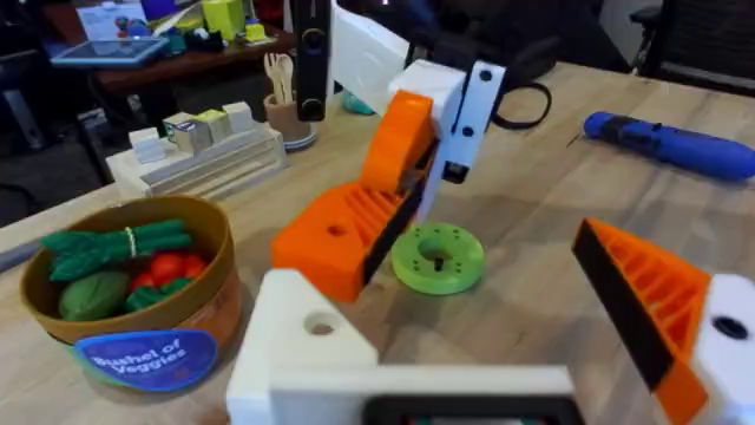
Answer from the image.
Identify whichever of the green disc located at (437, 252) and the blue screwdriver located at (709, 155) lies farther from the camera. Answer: The blue screwdriver.
